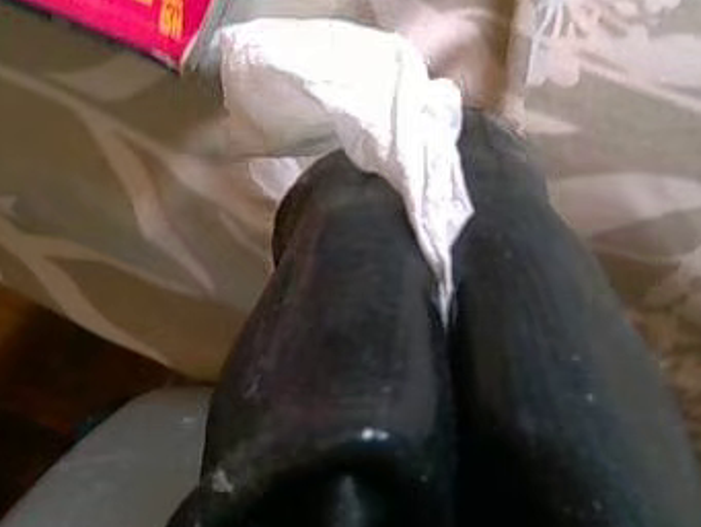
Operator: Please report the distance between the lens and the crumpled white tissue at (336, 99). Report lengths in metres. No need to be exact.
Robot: 0.08 metres
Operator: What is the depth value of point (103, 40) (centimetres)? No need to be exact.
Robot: 23 centimetres
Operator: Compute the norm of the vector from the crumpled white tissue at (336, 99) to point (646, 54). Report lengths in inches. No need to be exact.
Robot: 7 inches
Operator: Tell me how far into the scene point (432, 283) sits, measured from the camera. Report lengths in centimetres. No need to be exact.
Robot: 6 centimetres
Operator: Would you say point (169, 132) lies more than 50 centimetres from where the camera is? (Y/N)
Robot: N
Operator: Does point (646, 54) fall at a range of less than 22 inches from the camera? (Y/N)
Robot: Y
